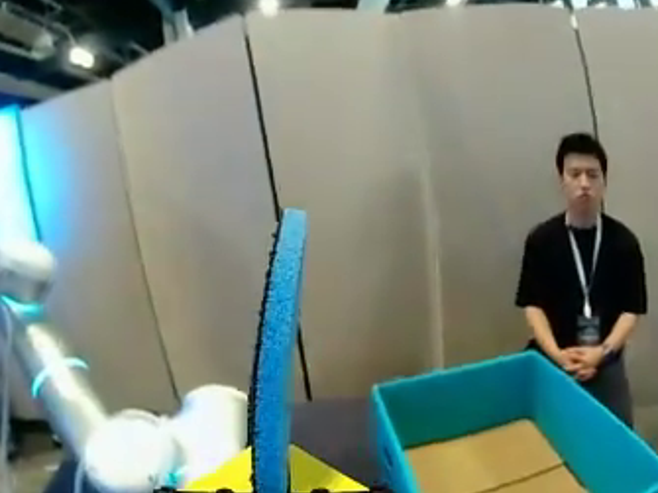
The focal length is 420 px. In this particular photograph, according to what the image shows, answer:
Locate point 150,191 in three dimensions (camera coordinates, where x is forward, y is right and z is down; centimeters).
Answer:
(173.0, -79.3, -26.4)

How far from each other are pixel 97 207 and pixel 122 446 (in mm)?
1693

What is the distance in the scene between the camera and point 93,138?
1.71 meters

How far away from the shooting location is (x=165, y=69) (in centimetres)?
155.2

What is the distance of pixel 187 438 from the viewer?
404 mm

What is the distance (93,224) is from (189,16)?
4407 millimetres

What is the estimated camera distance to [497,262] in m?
1.71

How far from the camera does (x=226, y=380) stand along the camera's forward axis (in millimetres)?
1796

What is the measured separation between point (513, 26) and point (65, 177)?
7.064 feet

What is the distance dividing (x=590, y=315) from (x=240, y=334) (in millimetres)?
1405

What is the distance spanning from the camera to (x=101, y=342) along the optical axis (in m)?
1.85

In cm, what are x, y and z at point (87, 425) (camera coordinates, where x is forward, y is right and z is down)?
(43.1, -31.0, 22.7)

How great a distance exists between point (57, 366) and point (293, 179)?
117.4 centimetres

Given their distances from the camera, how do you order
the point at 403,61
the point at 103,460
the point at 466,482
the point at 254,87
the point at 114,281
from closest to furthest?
the point at 103,460 → the point at 466,482 → the point at 254,87 → the point at 403,61 → the point at 114,281

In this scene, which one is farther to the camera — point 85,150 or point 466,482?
point 85,150

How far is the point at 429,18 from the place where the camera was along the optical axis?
1.55 meters

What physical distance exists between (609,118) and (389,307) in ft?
4.31

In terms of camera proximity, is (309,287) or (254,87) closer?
(254,87)

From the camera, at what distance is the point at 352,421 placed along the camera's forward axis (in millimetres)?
752

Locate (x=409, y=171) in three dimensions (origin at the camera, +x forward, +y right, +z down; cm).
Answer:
(168.5, 33.7, -31.3)

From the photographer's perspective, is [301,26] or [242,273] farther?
[242,273]

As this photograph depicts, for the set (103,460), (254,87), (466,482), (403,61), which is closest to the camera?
(103,460)

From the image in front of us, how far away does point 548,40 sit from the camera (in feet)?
4.70
